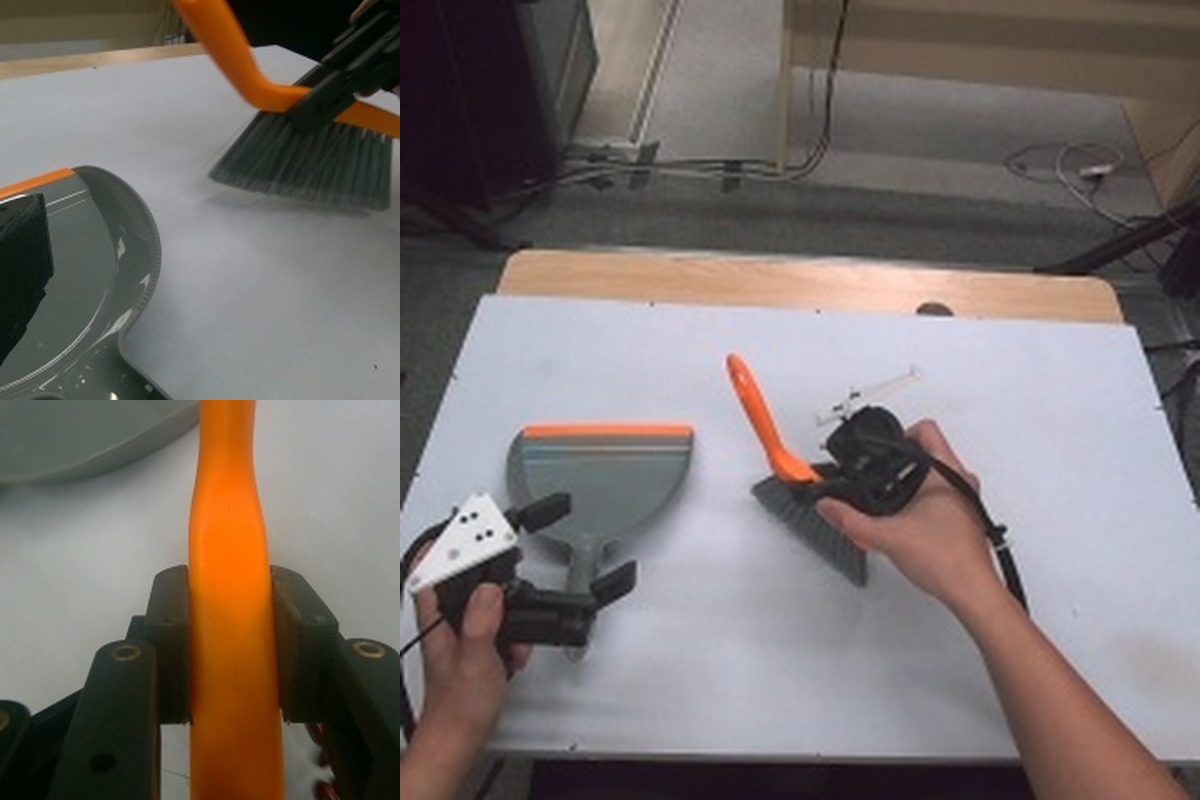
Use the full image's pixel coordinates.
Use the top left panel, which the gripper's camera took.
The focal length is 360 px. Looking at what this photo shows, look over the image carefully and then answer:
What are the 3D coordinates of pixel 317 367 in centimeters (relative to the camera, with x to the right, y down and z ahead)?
(5.9, 8.4, 18.3)

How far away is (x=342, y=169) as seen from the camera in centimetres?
26.2

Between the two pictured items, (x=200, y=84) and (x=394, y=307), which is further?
(x=200, y=84)

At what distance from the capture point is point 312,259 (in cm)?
24.5

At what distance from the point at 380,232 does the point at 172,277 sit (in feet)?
0.57

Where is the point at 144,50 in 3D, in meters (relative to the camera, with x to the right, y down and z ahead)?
(-0.093, -0.248, 0.597)

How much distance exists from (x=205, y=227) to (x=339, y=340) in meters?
0.11

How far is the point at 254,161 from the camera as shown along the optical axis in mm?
249

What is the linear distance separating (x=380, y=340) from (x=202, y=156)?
195 mm

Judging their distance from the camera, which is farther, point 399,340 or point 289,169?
point 289,169

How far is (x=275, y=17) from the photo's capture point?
116.4 cm

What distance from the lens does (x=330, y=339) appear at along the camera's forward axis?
198 millimetres

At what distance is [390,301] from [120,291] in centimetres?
16.7

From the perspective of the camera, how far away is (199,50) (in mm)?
636

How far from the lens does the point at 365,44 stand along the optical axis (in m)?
0.24

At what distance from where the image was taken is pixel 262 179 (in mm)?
252

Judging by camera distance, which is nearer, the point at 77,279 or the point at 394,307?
the point at 77,279

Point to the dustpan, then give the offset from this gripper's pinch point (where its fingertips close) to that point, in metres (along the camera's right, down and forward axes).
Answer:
[87, 275], offset (-0.068, 0.034, 0.082)
